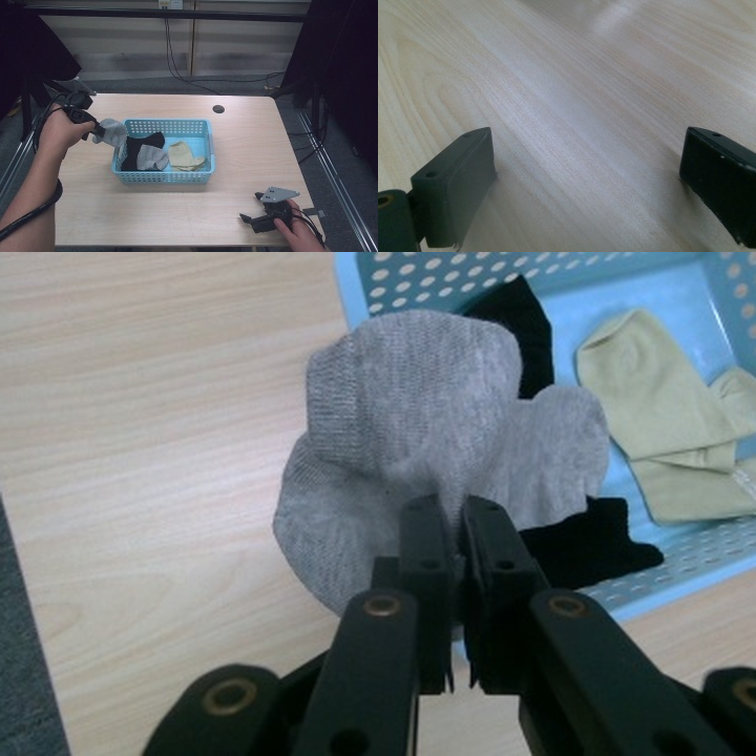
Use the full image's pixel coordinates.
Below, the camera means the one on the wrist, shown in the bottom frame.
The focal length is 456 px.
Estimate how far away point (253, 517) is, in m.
0.270
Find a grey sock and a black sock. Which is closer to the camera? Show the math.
Grey sock: pixel (412, 450), depth ≈ 11.4 cm
Black sock: pixel (589, 549), depth ≈ 27.9 cm
Compare the depths: 11.4 < 27.9
Closer to the camera: grey sock
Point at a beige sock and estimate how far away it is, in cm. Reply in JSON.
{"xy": [685, 411], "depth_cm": 31.0}
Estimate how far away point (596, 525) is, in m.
0.292
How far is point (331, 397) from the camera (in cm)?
11.6
